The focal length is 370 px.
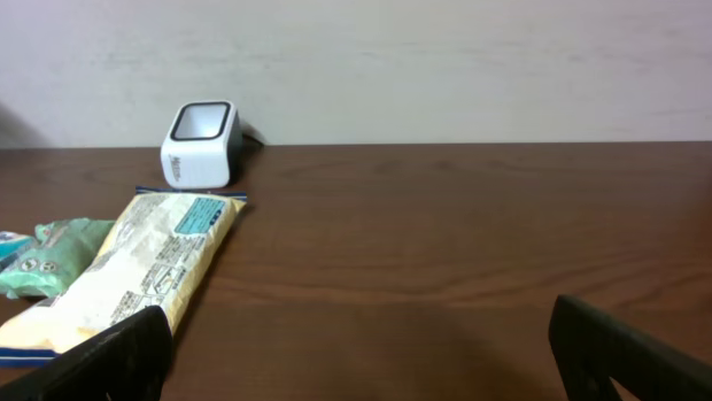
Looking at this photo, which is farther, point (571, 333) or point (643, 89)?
point (643, 89)

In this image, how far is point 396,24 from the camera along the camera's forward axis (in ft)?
1.69

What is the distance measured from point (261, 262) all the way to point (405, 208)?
0.18 meters

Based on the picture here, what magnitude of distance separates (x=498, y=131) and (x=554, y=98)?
8.9 cm

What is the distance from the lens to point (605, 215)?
0.41 meters

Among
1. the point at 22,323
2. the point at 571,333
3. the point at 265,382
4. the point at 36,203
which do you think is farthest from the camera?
the point at 36,203

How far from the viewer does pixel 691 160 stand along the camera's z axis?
522 mm

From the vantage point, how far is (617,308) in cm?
30.3

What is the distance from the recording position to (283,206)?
45.7 cm

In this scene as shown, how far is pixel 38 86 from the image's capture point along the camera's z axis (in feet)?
1.93

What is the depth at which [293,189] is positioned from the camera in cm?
49.3

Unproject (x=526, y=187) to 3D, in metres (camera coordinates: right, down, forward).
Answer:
(0.216, -0.016, 0.473)

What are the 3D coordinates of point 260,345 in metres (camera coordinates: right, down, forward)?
(-0.074, 0.112, 0.286)

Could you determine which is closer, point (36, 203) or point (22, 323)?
point (22, 323)

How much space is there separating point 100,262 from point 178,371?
13.5 centimetres

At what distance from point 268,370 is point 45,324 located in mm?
179

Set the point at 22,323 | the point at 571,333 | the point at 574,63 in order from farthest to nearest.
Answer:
the point at 574,63, the point at 22,323, the point at 571,333

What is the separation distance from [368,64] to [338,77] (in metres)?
0.05

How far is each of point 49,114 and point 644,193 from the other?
0.89m

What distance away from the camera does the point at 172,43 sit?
541 millimetres

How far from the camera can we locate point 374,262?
14.27 inches

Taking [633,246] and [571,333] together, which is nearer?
[571,333]

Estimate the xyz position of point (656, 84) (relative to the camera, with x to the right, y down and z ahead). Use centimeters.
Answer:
(43.4, -16.8, 53.7)
